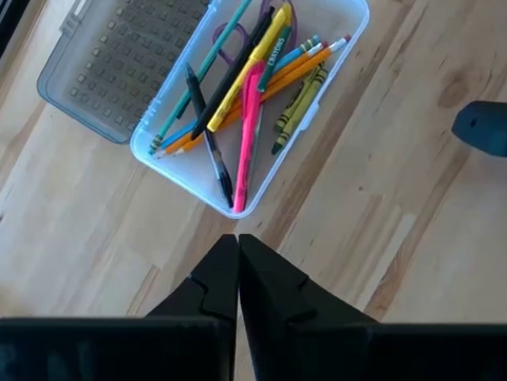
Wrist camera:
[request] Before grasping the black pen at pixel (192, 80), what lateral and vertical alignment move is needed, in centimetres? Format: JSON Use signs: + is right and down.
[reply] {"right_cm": -2.8, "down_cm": -4.4}
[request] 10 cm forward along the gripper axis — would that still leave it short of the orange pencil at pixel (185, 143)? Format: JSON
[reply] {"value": true}
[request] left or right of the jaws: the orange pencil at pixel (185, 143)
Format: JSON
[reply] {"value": "left"}
